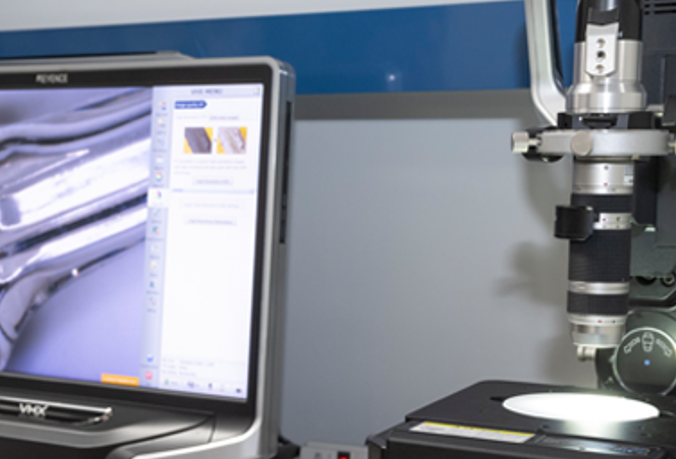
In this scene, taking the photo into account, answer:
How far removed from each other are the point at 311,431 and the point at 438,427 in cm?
80

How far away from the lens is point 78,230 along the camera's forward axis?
1.31 m

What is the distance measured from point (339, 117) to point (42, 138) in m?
0.41

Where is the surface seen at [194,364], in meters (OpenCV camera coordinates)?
(-0.16, 0.15, 1.25)

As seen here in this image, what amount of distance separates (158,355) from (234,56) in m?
0.38

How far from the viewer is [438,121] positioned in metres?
1.50

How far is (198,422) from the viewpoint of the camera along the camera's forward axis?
4.08 ft

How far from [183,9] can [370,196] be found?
0.37 meters

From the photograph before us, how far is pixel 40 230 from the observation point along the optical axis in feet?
4.37

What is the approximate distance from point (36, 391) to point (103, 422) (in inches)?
3.9

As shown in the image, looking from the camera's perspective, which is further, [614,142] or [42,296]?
[42,296]

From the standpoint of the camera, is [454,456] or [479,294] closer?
[454,456]

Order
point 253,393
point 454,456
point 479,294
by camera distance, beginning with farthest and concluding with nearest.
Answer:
point 479,294, point 253,393, point 454,456

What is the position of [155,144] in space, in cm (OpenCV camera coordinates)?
(-20, -9, 129)

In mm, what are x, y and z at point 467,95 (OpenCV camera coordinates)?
(156, -163, 1477)

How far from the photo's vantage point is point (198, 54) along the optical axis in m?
1.50

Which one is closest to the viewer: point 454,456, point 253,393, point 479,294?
point 454,456

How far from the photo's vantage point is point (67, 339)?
1.31 metres

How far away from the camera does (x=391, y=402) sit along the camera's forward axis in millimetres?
1545

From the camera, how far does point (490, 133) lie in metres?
1.47

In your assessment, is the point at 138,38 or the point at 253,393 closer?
the point at 253,393

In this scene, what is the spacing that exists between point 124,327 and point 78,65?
31 cm

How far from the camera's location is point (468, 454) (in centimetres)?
77
